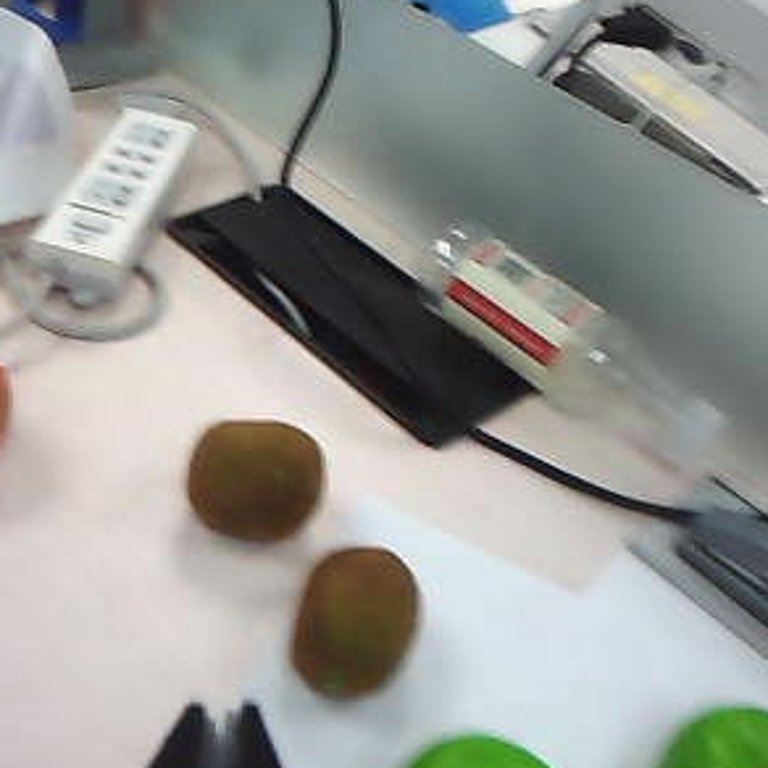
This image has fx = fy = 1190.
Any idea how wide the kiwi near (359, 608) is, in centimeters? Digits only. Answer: 5.4
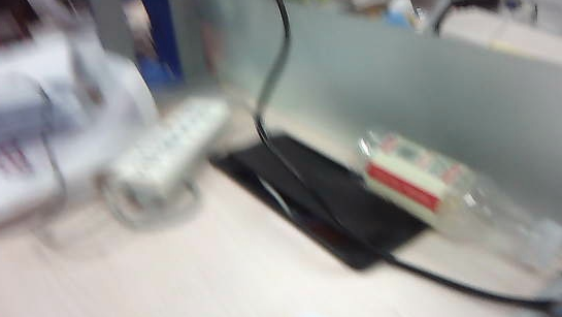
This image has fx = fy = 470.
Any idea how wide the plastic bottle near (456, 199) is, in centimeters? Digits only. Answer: 6.1
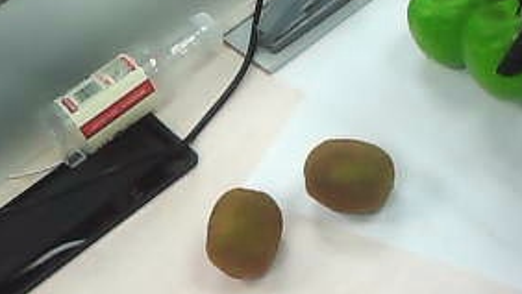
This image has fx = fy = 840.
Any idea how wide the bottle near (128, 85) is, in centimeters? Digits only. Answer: 6.1
